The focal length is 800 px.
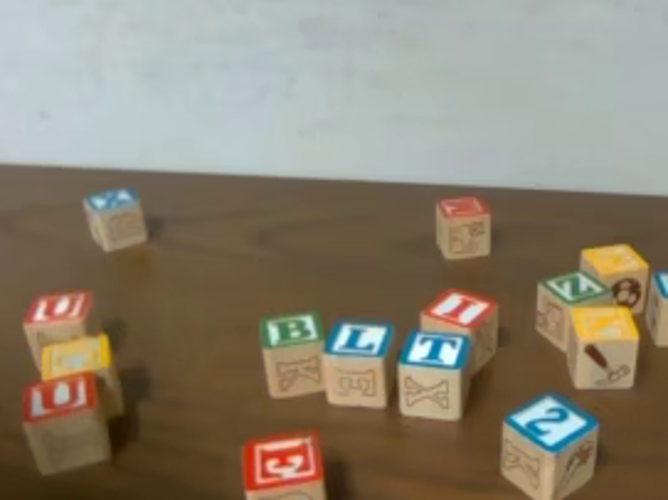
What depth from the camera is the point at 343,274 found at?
1.673 feet

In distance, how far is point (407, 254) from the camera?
527 millimetres

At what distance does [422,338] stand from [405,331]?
6.6cm

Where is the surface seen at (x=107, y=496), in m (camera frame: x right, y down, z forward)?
(-0.096, 0.106, 0.351)

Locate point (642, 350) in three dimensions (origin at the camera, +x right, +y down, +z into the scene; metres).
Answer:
(0.166, 0.054, 0.409)

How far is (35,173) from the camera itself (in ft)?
2.330

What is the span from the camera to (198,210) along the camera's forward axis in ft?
2.030

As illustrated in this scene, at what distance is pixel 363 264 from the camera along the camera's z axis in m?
0.521

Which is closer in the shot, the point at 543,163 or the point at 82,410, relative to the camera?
the point at 82,410

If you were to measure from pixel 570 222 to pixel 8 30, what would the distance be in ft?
1.512

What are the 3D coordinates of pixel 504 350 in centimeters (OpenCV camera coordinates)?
(9.2, 5.4, 42.1)

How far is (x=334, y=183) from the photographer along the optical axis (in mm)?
645

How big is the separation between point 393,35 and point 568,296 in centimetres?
26.9

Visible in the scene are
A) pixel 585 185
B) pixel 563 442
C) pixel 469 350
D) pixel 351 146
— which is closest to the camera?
pixel 563 442

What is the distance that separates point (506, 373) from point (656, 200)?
0.250 m

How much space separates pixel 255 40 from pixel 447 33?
145 millimetres

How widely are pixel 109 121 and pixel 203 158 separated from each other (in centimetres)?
8.1

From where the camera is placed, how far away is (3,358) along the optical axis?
45.8 centimetres

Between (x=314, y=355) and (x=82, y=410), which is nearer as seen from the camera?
(x=82, y=410)

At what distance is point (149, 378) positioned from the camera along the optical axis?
1.404ft

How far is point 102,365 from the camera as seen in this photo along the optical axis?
0.390 meters

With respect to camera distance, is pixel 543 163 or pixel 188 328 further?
pixel 543 163

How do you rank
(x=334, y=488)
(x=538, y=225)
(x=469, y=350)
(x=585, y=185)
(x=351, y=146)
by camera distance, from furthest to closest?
(x=351, y=146), (x=585, y=185), (x=538, y=225), (x=469, y=350), (x=334, y=488)
